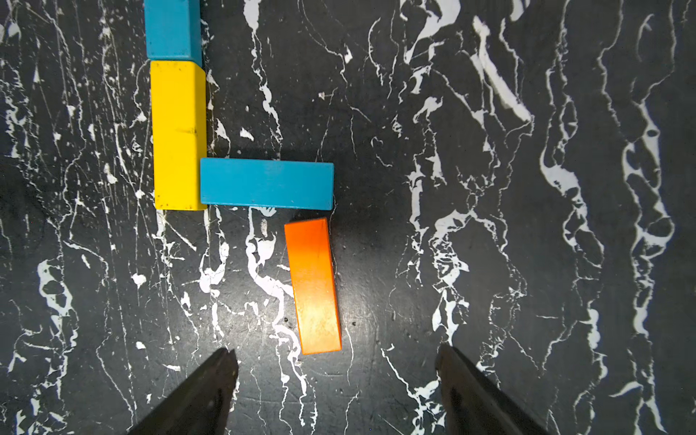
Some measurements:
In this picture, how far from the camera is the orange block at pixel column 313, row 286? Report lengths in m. 0.170 meters
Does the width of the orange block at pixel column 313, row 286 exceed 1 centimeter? Yes
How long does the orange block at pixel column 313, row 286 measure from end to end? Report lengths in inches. 3.5 inches
